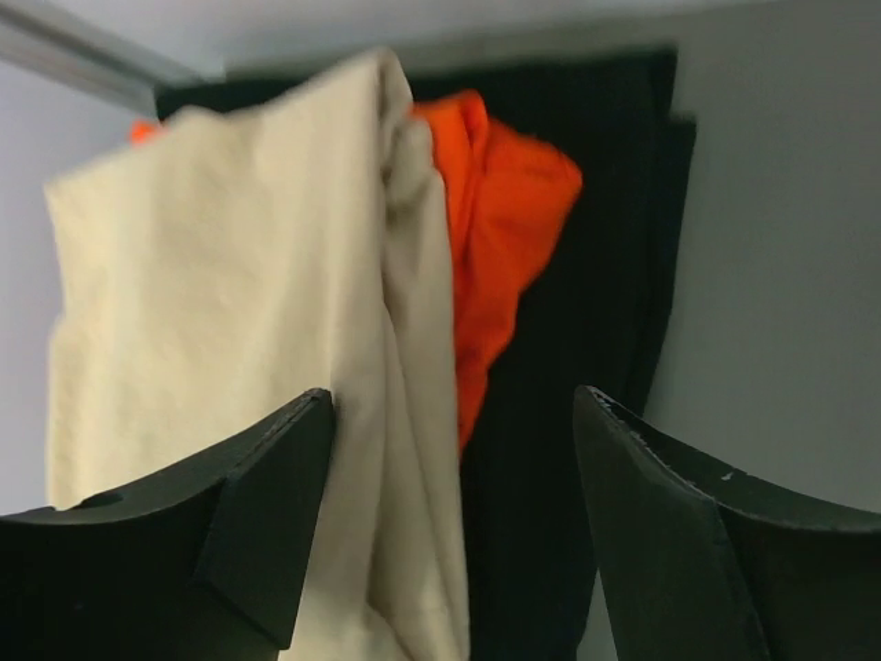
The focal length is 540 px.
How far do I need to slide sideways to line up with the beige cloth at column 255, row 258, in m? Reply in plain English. 0.067 m to the left, roughly.
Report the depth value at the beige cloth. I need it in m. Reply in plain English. 0.183 m.
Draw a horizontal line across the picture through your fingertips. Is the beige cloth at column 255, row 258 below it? No.
